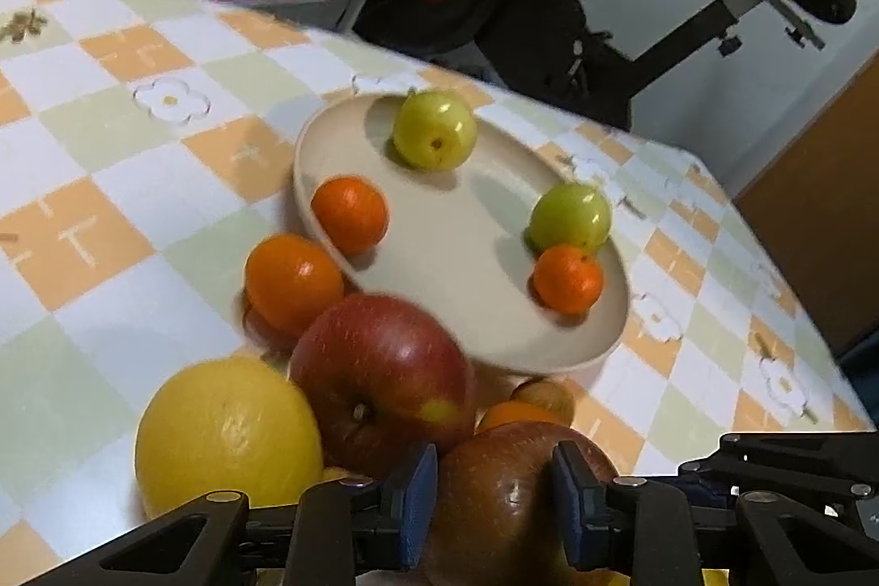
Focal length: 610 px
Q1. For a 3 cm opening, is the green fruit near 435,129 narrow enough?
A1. No.

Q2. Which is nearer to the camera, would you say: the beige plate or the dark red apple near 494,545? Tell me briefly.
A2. Closer: the dark red apple

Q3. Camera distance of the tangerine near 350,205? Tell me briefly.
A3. Its depth is about 25.6 cm.

